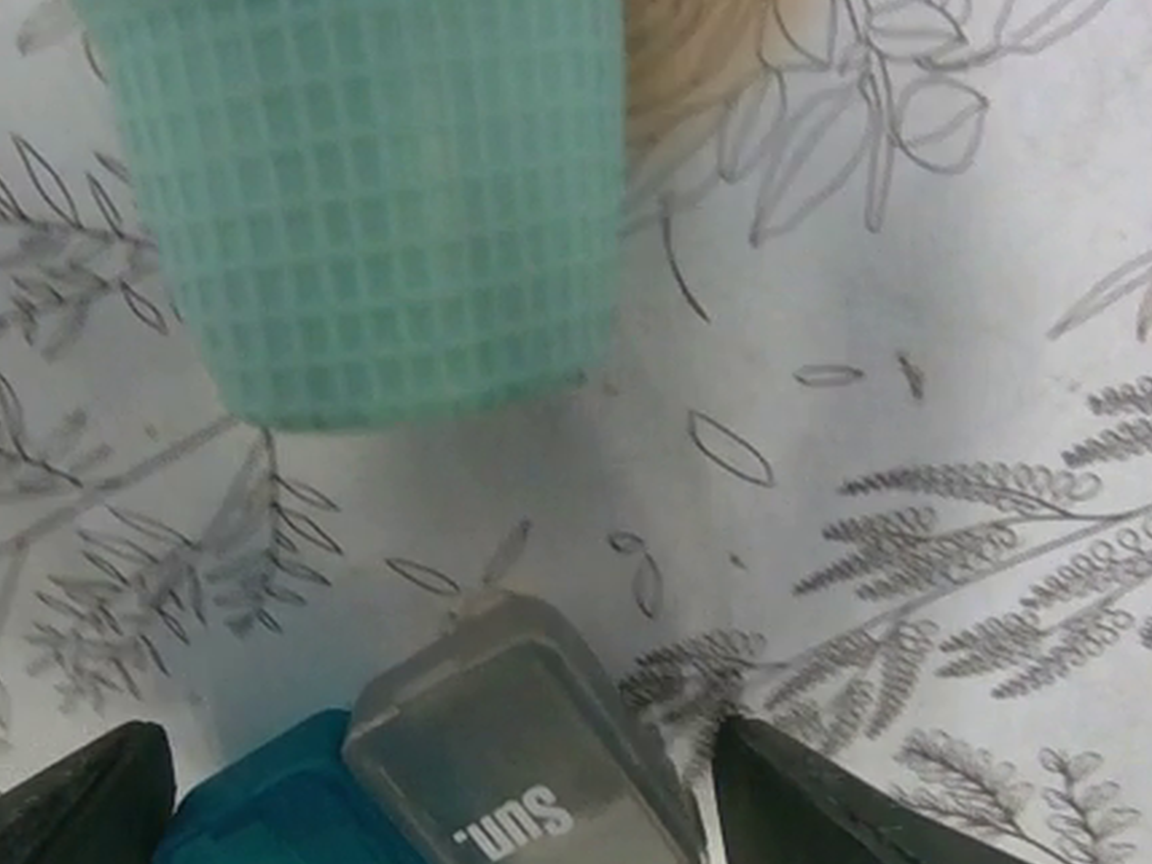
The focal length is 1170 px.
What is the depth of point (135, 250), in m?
0.130
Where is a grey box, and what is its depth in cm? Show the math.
Location: (506, 755)
Endpoints: (431, 860), (628, 714)
Apparent span = √((628 − 431)² + (860 − 714)²) = 245 px
Physical span ≈ 2.8 cm
Depth = focal length × physical span / apparent span = 1170 × 2.8 / 245 = 13.4 cm
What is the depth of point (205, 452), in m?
0.140
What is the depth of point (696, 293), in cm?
12.8
